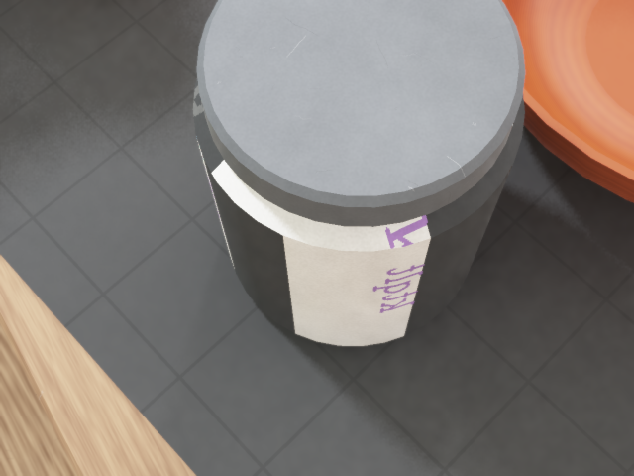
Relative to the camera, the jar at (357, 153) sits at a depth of two hundred three millimetres.
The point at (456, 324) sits three hundred one millimetres from the camera.
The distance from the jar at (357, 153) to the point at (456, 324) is one hundred seventeen millimetres.
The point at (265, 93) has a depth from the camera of two hundred nine millimetres.
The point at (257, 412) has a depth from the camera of two hundred ninety millimetres.
